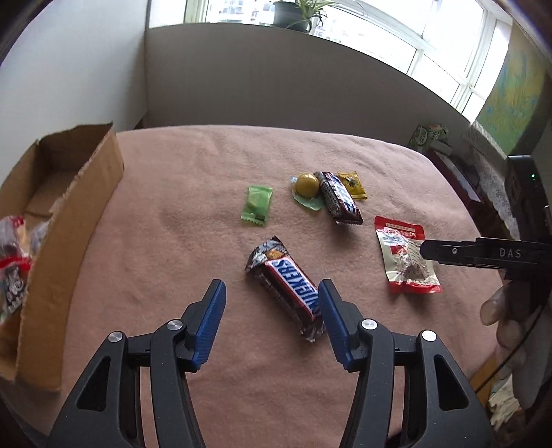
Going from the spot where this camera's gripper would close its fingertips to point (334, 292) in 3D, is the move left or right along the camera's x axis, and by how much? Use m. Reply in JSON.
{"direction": "right", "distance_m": 0.031}

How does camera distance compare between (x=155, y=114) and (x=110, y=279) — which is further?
(x=155, y=114)

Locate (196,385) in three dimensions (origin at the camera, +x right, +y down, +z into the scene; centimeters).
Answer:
(-5.0, 10.5, 10.7)

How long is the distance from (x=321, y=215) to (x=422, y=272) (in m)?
0.130

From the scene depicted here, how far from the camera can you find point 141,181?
19.9cm

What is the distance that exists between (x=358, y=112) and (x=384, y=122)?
0.141 m

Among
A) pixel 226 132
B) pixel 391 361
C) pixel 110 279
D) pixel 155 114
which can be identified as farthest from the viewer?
pixel 155 114

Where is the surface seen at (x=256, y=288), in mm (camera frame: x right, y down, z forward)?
(-12, 46, 159)

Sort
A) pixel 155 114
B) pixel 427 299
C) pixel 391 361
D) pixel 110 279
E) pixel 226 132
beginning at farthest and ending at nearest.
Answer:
1. pixel 155 114
2. pixel 226 132
3. pixel 427 299
4. pixel 110 279
5. pixel 391 361

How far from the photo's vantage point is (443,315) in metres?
0.163

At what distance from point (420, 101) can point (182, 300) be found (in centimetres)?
103.5

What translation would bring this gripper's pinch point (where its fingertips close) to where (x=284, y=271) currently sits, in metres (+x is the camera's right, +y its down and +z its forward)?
(0.010, -0.003, 0.023)

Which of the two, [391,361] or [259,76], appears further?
[259,76]

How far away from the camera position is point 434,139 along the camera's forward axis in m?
0.649

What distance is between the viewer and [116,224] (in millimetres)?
164

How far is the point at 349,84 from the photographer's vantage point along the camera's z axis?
0.584 m

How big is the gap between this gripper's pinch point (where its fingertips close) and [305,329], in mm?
44

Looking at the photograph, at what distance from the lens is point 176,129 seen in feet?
0.884

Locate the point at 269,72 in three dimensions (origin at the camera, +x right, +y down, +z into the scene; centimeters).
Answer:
(-0.7, -49.3, 53.9)

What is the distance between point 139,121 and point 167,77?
0.603ft

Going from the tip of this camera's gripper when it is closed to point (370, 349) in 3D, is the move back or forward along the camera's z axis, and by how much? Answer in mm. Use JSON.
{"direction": "back", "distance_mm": 70}

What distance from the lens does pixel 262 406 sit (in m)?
0.105

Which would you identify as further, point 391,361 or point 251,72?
point 251,72

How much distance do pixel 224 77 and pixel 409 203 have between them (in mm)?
624

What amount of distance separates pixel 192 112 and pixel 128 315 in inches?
27.25

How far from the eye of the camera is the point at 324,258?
0.610 ft

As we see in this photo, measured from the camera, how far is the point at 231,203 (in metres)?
0.201
